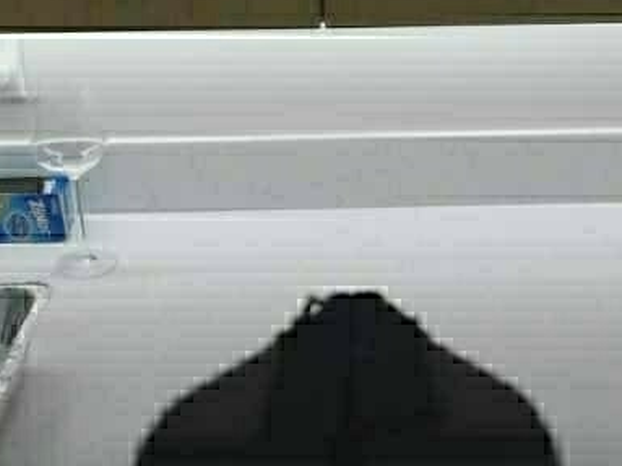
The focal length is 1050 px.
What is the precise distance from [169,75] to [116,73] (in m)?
0.062

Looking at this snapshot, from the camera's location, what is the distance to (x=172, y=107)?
124.8 cm

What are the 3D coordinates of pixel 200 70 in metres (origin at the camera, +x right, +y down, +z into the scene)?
(-0.128, -0.189, 1.229)

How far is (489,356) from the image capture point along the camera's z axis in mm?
964

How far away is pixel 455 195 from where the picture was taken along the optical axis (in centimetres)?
127.0

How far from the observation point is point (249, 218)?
126.0 cm

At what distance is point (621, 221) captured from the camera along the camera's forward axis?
1.239 m

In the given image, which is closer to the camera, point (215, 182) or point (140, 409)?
point (140, 409)

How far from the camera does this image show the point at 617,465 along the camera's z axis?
2.686 feet

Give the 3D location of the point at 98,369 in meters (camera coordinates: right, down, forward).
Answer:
(-0.193, 0.125, 0.961)

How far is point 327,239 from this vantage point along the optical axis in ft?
3.936

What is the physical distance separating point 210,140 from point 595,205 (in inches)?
18.92

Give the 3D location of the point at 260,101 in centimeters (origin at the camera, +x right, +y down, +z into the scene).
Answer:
(-5.9, -15.5, 124.1)

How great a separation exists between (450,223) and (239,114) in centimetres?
28.2

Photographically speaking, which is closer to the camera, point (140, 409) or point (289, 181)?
point (140, 409)

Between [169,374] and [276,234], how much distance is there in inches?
12.18

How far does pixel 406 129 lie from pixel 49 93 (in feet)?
1.378

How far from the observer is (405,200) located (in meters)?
1.272

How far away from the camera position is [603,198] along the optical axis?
1.282 m

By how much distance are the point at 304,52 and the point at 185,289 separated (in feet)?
1.043
